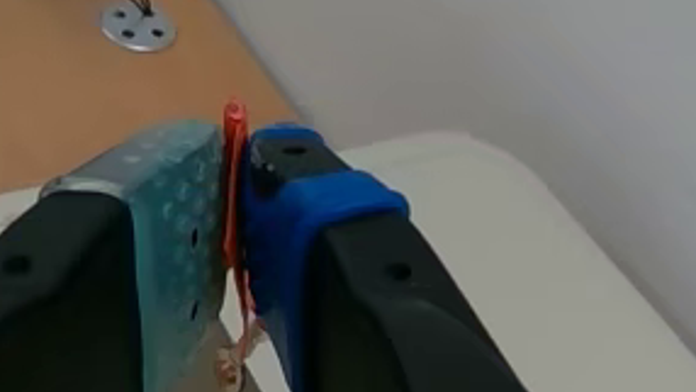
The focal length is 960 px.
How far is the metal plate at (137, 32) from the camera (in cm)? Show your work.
Physical size ≈ 7.4 cm
Edge pixels: (101, 17), (173, 37)
Size in pixels = sqrt((173 - 101)^2 + (37 - 17)^2) = 75 px
Depth = focal length * physical size / size in pixels = 960 * 7.4 / 75 = 94.7 cm
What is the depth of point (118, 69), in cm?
89.3
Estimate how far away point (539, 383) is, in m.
0.489
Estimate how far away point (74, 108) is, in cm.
83.7
